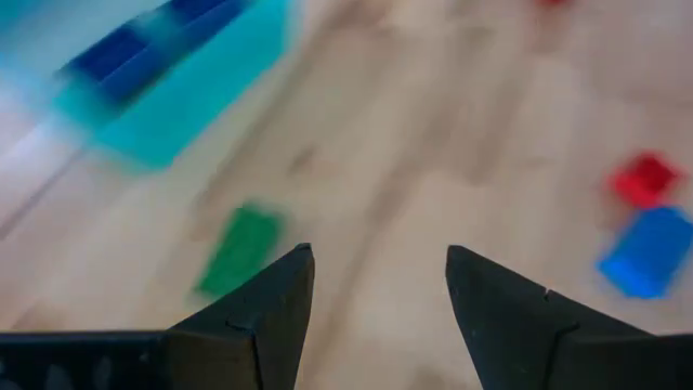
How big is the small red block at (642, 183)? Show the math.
Actual span: about 3.8 cm
Edges: (628, 202), (662, 159)
Span in the image = sqrt((662 - 628)^2 + (202 - 159)^2) = 55 px
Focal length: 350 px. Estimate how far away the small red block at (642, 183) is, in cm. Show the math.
Distance = focal length * actual span / span in the image = 350 * 3.8 / 55 = 24.2 cm
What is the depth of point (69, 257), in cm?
21.8
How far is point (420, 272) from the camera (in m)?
0.232
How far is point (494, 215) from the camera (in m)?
0.251
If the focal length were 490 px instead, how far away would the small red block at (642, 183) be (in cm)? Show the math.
Distance = focal length * actual span / span in the image = 490 * 3.8 / 55 = 33.9 cm
